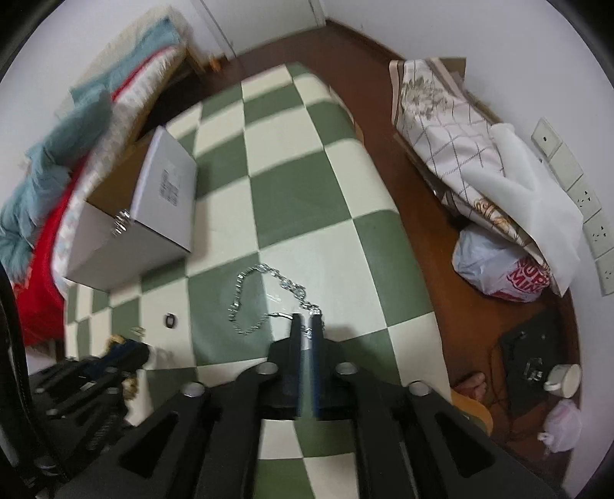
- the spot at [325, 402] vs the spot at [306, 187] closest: the spot at [325, 402]
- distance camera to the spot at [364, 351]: 13.8 cm
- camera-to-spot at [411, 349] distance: 13.1 cm
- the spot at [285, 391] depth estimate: 7.2 cm
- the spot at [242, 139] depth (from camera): 23.6 cm
